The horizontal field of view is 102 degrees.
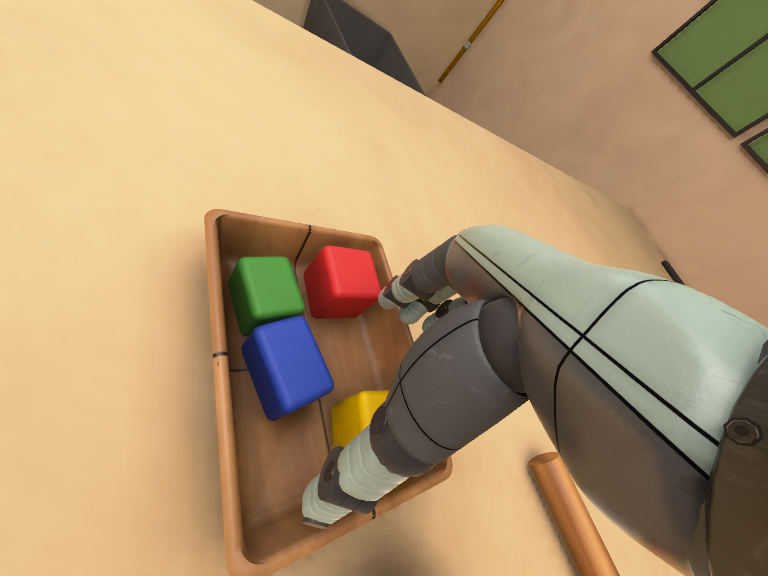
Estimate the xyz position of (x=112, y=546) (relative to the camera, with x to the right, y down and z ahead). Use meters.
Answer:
(-0.135, 0.129, 0.156)

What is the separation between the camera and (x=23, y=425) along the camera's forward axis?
158mm

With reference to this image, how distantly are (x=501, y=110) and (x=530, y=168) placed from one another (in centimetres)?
224.8

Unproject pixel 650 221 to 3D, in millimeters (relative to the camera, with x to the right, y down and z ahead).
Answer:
(1809, -451, 2125)

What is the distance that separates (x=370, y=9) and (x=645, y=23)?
197.4 centimetres

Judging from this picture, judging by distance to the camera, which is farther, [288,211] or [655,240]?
[655,240]

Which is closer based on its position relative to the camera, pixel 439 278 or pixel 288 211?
pixel 439 278

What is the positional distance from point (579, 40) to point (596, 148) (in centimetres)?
85.4

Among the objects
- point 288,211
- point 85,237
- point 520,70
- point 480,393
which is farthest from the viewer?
point 520,70

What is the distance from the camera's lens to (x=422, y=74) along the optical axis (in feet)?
10.574

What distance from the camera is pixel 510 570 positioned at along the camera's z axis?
0.281m

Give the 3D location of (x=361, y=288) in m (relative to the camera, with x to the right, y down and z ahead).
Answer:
(-0.019, 0.000, 0.259)

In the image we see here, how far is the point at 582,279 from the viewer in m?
0.076

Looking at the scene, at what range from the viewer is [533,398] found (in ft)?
0.253

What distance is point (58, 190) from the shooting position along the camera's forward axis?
21.7 centimetres

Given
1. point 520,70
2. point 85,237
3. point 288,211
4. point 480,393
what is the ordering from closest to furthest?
point 480,393 → point 85,237 → point 288,211 → point 520,70

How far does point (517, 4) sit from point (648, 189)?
199.8 cm

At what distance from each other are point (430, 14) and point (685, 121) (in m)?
2.142

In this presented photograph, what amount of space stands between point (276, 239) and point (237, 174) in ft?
0.354

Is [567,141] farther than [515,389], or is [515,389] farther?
[567,141]

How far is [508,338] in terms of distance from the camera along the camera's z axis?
3.34 inches

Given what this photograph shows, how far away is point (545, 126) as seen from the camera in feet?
8.518

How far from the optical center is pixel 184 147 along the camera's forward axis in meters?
0.294
